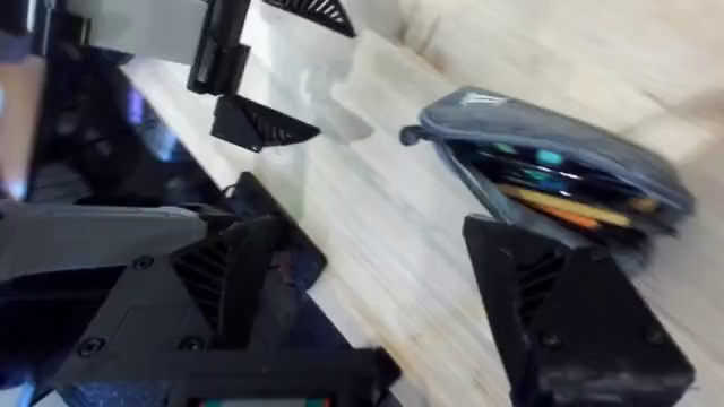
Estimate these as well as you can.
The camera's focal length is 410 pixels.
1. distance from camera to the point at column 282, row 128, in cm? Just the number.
41.7
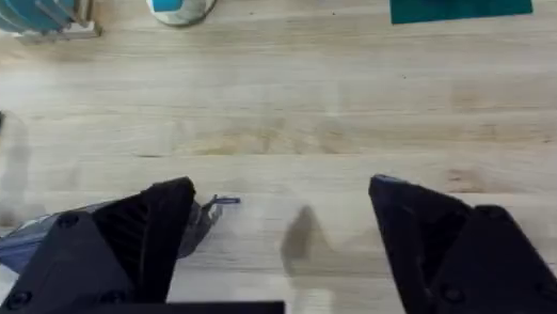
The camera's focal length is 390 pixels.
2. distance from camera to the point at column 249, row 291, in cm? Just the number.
43.1
